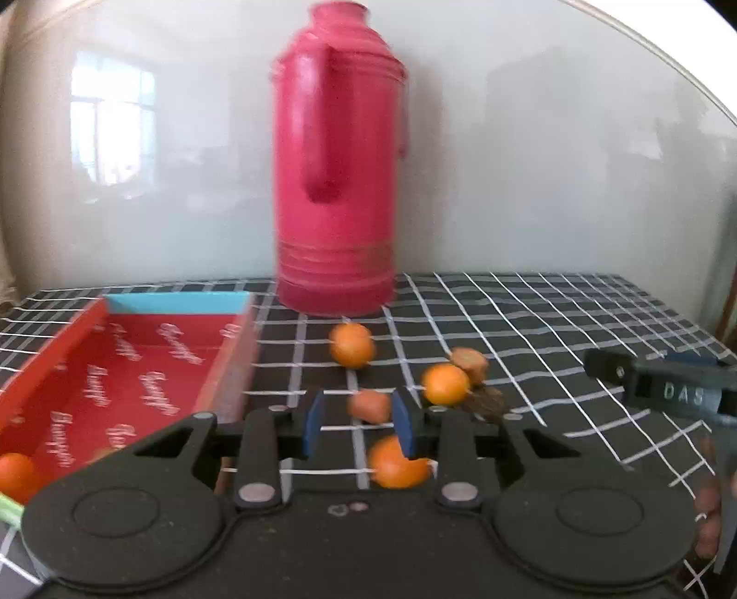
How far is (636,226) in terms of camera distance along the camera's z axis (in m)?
0.541

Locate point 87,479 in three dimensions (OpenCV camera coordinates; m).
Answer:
(-0.060, 0.038, 0.047)

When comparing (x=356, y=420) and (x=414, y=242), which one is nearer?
(x=356, y=420)

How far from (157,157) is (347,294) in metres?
0.359

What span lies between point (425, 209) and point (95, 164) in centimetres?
53.6

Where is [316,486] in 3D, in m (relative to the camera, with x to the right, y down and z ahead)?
(-0.030, 0.108, 0.178)

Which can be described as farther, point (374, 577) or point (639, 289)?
point (639, 289)

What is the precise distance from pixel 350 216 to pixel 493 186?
0.897 feet

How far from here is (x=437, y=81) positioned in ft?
1.378

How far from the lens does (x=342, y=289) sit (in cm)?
36.4

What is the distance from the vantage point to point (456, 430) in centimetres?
8.7

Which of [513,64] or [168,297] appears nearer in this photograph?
[168,297]

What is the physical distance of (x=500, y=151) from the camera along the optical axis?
46.8cm

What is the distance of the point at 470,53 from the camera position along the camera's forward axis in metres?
0.405

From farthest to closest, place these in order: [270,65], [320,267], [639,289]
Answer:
[639,289]
[270,65]
[320,267]

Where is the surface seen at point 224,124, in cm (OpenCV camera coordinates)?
(-20.0, -24.9, 41.0)

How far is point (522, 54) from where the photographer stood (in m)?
0.407

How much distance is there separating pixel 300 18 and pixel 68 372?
0.513 m

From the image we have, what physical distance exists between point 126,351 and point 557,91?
704mm

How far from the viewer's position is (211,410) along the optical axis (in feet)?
0.537

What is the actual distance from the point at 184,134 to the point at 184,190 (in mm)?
85

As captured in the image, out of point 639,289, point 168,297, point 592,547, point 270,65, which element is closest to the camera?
point 592,547

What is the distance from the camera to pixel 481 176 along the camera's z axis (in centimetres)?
48.0
